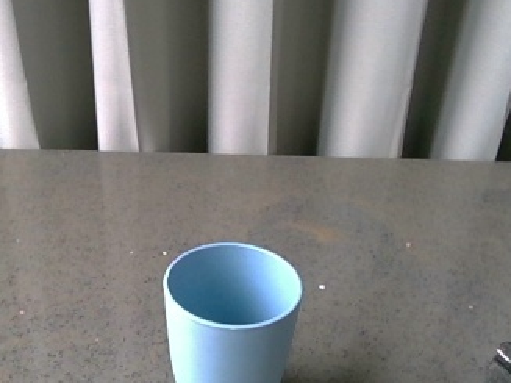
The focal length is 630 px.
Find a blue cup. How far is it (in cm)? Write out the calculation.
Pixel: (230, 336)
Opposite edges: (167, 340), (291, 340)
Size in the image = 291 − 167 = 124 px
Physical size ≈ 6.9 cm
Distance from the camera = focal length × physical size / size in the image = 630 × 6.9 / 124 = 35.1 cm
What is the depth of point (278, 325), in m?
0.325
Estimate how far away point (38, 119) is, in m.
0.729
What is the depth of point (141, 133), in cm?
72.8
